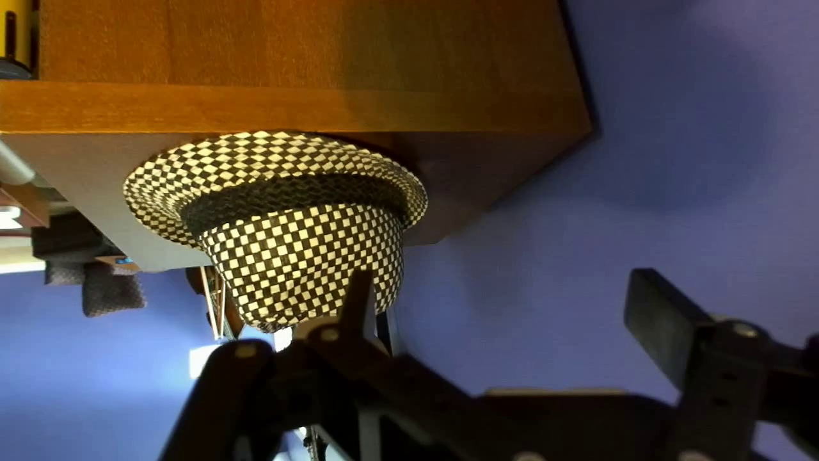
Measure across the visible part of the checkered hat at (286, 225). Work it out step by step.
Real span ≈ 23.8 cm
Edges: (186, 245), (427, 199)
Span in pixels = √((427 − 186)² + (245 − 199)²) = 245 px
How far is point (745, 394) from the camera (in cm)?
8.5
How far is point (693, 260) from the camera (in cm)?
34.3
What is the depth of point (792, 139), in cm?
27.7
